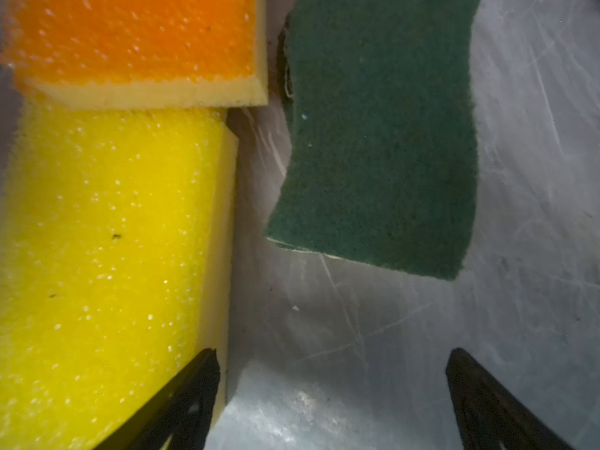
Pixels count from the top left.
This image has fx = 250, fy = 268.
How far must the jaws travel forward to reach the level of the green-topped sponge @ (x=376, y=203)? 1.5cm.
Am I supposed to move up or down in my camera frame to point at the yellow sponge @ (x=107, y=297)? Up.
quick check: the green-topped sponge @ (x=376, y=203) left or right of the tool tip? Right.
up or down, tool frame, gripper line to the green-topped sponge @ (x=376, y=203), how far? 5.4cm up.
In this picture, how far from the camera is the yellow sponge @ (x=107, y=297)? 8.5cm.
